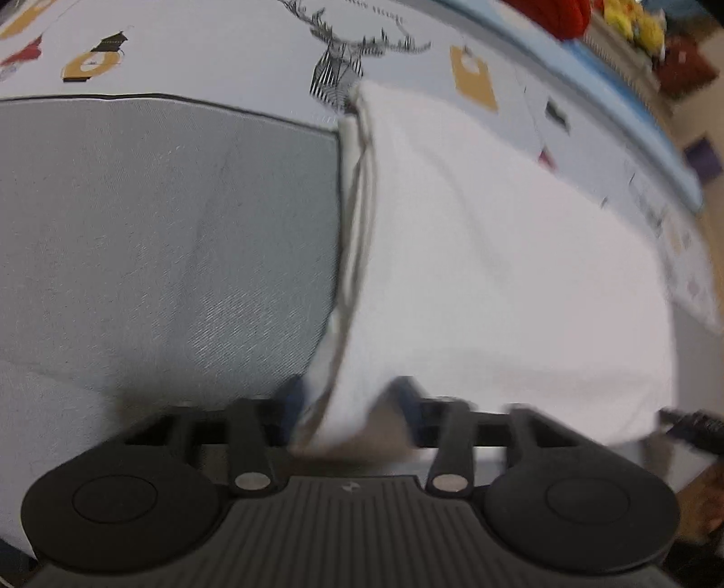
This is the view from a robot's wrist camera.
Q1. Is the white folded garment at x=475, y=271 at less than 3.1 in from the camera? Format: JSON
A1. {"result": false}

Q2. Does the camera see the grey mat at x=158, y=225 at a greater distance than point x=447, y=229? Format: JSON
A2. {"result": false}

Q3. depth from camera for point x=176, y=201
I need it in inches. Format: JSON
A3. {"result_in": 6.9}

